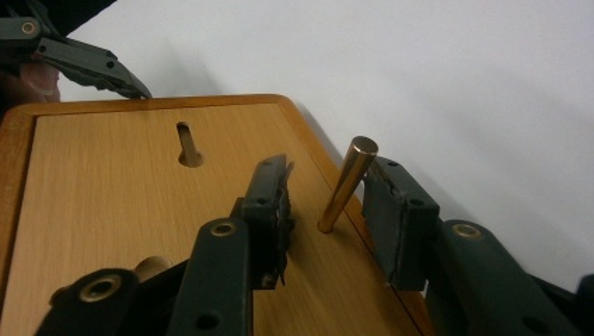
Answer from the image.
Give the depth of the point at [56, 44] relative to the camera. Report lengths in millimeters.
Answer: The depth is 124 millimeters.
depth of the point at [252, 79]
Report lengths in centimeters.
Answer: It's roughly 21.0 centimeters from the lens.
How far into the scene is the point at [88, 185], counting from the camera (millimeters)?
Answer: Its depth is about 96 millimeters.
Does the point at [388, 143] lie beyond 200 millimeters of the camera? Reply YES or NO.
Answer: NO
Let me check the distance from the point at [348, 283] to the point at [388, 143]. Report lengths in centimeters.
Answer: Roughly 8.0 centimeters.
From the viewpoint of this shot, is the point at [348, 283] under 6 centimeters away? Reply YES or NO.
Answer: NO
